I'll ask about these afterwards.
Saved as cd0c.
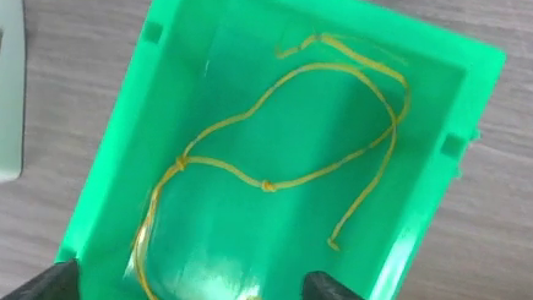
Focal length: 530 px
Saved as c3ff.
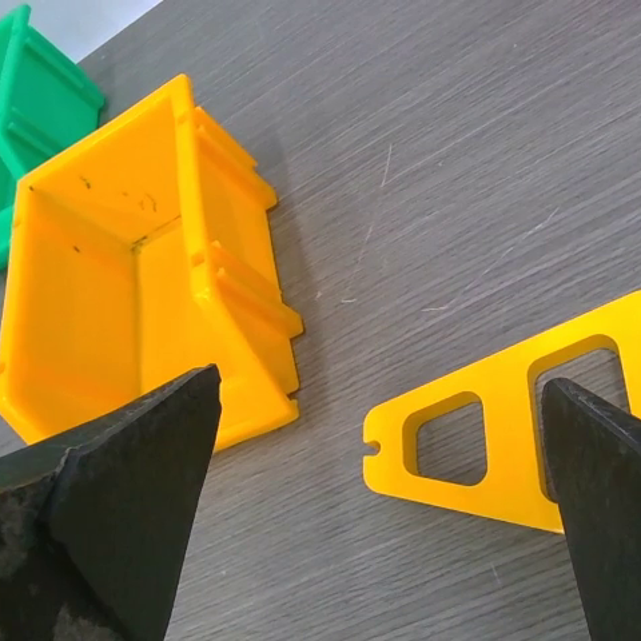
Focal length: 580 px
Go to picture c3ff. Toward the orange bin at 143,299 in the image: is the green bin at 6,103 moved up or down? down
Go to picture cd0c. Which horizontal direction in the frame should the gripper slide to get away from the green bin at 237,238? left
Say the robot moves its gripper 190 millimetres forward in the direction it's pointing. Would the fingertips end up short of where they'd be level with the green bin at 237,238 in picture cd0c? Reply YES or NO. NO
